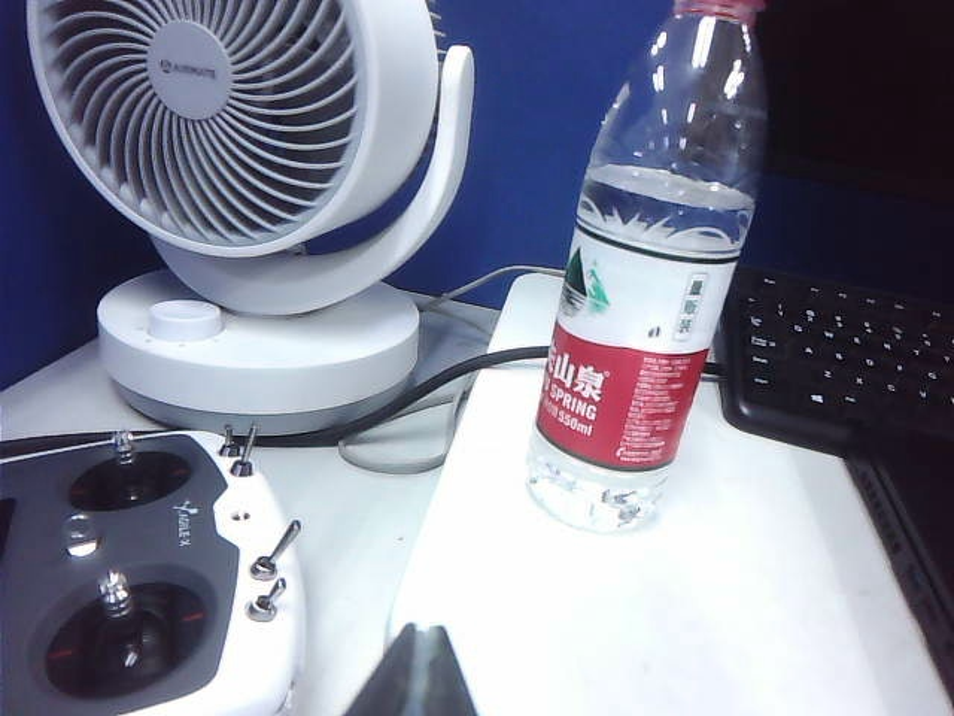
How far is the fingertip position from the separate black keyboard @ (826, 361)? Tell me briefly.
395mm from the fingertips.
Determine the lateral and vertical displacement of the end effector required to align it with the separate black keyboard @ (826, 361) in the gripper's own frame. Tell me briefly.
It's 215mm right and 126mm down in the gripper's frame.
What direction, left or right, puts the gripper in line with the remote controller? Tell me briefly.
Left, judging by the image.
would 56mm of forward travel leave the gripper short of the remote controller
yes
